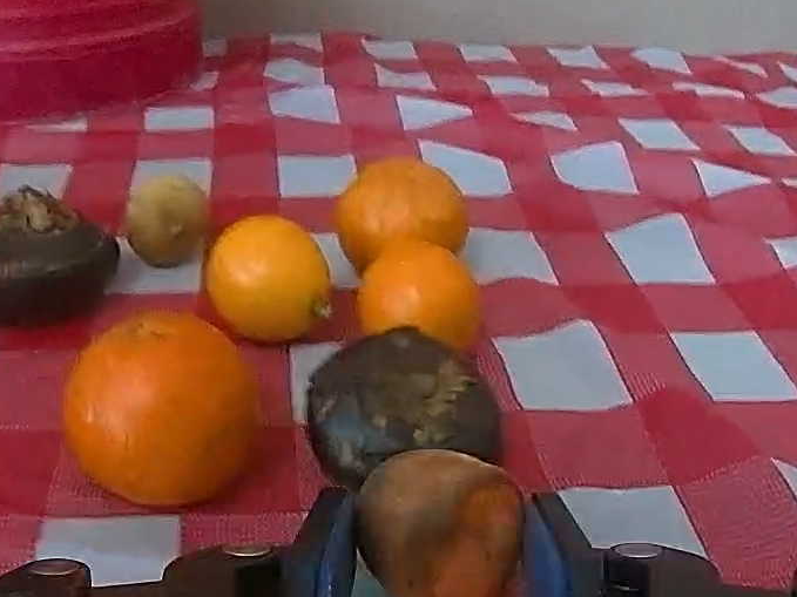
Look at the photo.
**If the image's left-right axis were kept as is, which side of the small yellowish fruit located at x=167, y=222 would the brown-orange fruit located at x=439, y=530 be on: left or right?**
Right.

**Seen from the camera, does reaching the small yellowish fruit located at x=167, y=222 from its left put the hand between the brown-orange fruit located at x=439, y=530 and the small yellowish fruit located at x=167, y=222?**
No.

